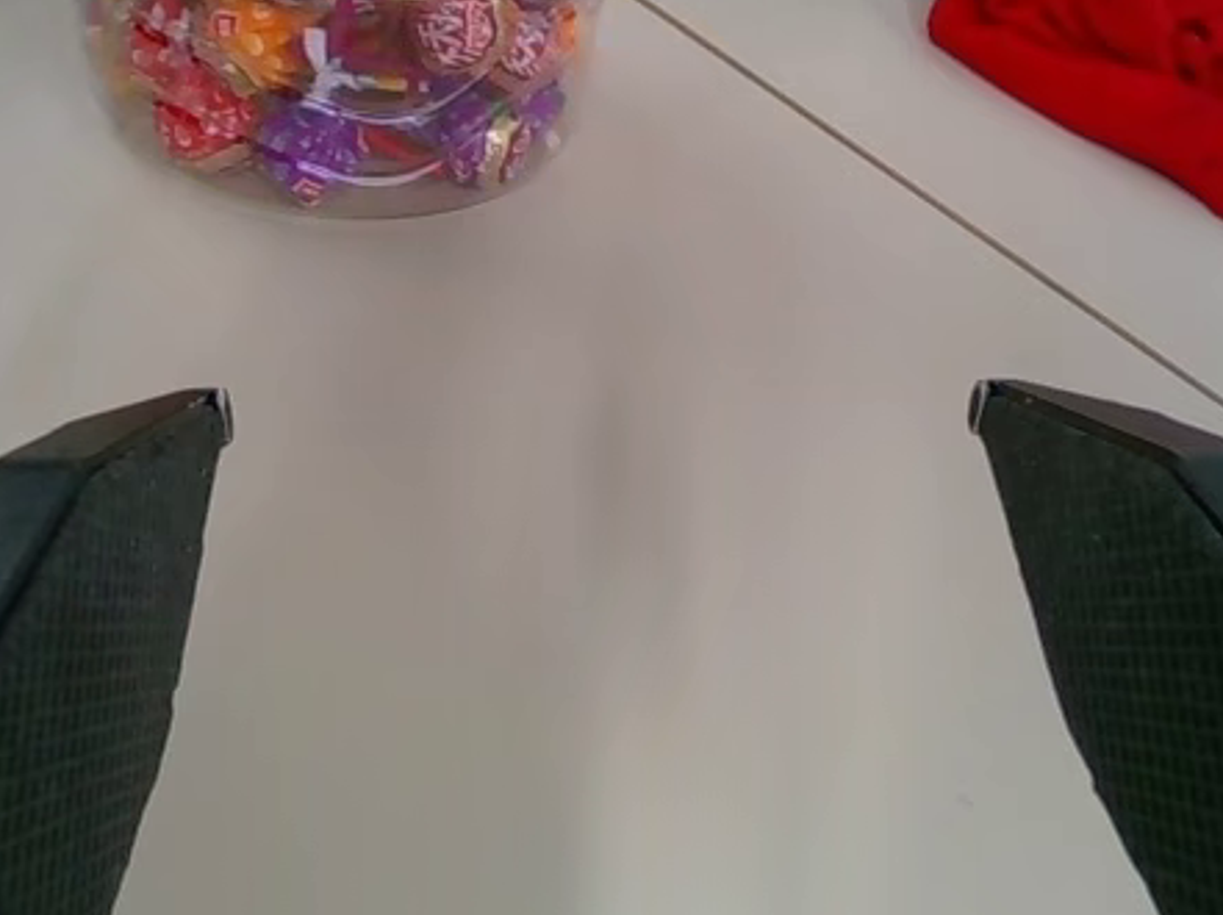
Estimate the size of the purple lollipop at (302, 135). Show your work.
Physical size ~ 2.2 cm
Endpoints: (274, 108), (345, 178)
Size in pixels = sqrt((345 - 274)**2 + (178 - 108)**2) = 100 px
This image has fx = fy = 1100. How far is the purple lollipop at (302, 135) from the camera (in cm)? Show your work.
Depth = focal length * physical size / size in pixels = 1100 * 2.2 / 100 = 24.2 cm
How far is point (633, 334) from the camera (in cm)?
25.5
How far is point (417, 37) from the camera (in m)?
0.231
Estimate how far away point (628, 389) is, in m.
0.240
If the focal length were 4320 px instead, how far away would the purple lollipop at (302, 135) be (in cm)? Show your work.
Depth = focal length * physical size / size in pixels = 4320 * 2.2 / 100 = 95.0 cm
